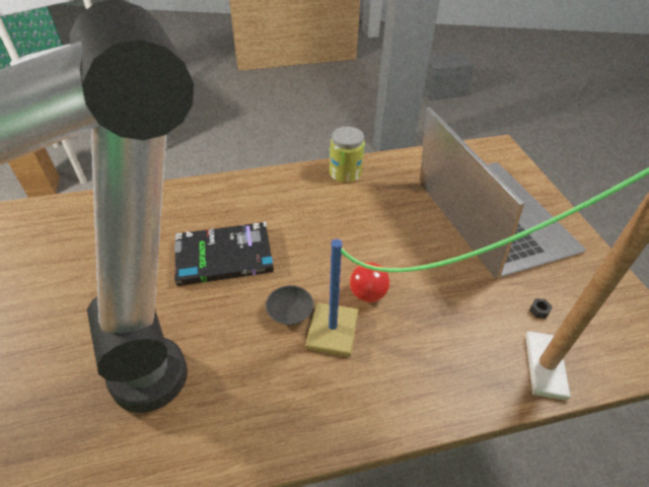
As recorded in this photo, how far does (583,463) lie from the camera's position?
4.527 feet

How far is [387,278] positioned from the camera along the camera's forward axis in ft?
2.730

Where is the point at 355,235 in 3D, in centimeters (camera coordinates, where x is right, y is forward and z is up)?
(6.4, 97.7, 1.6)

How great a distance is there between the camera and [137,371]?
64.5cm

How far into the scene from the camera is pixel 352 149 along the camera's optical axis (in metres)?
1.031

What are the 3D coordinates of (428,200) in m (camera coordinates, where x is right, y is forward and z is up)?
(0.234, 1.058, 0.097)

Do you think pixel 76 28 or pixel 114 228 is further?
pixel 114 228

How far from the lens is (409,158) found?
3.825ft

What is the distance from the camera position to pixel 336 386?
745 mm

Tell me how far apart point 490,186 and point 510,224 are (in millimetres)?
76

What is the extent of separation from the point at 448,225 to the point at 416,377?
0.372 metres

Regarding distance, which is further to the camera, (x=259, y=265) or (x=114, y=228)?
(x=259, y=265)

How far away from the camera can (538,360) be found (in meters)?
0.764

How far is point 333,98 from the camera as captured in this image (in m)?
2.814

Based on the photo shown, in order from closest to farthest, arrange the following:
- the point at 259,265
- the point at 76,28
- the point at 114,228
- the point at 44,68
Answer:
the point at 44,68 → the point at 76,28 → the point at 114,228 → the point at 259,265

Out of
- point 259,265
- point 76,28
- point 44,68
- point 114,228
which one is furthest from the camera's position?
point 259,265

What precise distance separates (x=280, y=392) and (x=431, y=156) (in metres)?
0.573

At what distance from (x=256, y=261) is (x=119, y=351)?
1.129ft

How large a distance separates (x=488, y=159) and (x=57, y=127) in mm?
1003

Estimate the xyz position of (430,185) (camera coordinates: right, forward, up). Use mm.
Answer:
(235, 1044, 129)

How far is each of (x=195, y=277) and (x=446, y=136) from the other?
547mm

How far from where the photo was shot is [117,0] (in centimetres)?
42.8
